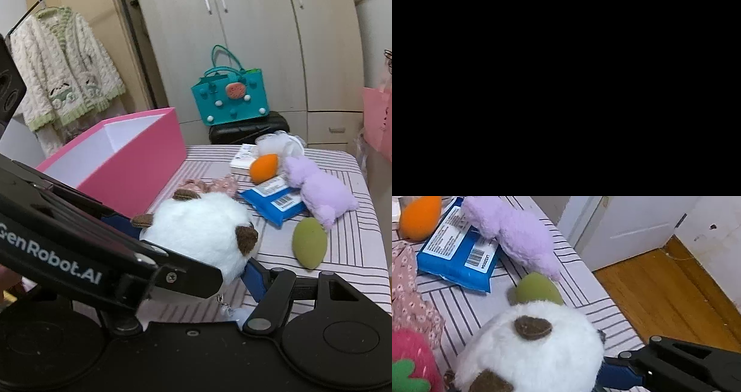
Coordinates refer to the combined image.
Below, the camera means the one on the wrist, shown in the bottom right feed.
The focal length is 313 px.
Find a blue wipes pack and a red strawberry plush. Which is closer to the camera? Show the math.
Blue wipes pack: pixel (459, 249), depth ~ 29.7 cm
Red strawberry plush: pixel (396, 370), depth ~ 19.3 cm
Compare the depths: 19.3 < 29.7
Closer to the camera: red strawberry plush
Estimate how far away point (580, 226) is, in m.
1.038
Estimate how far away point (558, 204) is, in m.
0.928
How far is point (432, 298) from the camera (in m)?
0.278
